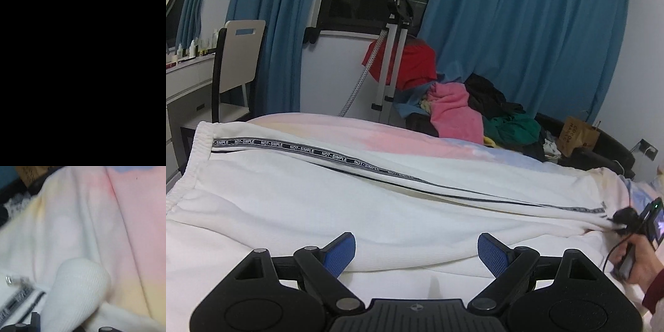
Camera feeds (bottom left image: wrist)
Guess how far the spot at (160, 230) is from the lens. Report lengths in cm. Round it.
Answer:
I'd say 22 cm.
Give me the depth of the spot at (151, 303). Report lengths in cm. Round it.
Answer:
Its depth is about 16 cm.
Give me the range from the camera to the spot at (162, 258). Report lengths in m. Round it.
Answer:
About 0.19 m.
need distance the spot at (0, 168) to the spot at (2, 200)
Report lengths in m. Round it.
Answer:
Approximately 0.25 m.
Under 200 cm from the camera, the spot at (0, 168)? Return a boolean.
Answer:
True
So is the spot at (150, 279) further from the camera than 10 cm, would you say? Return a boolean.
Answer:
True
